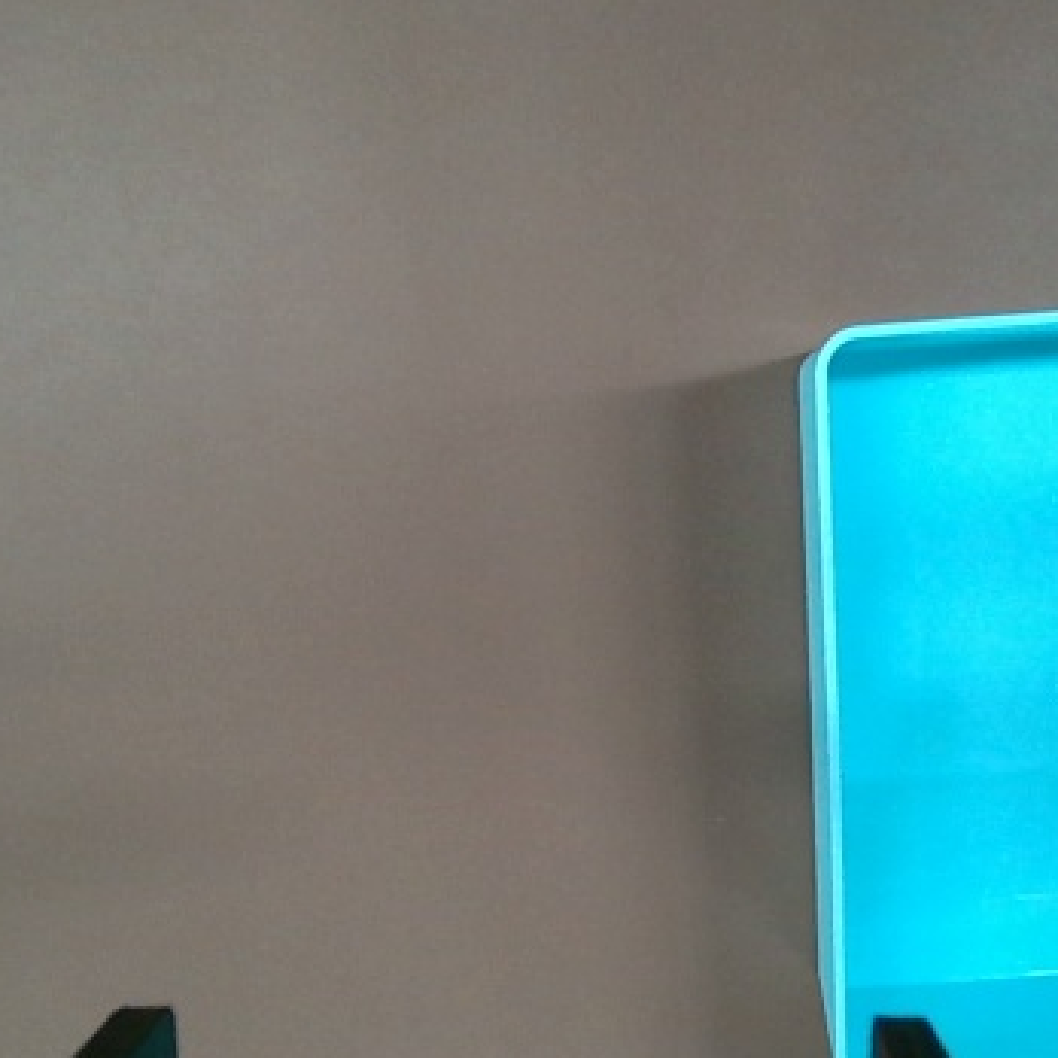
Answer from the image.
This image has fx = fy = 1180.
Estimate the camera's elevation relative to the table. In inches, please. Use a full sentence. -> The lens's height over the table is 20.0 inches.
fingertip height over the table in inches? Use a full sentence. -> The fingertips are 14.3 inches off the table.
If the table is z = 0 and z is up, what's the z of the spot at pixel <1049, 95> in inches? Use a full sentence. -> The spot at pixel <1049, 95> is 0.0 inches above the table.
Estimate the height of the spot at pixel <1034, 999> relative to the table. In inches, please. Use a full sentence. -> Measured up from the table, the spot at pixel <1034, 999> is at 1.0 inches.
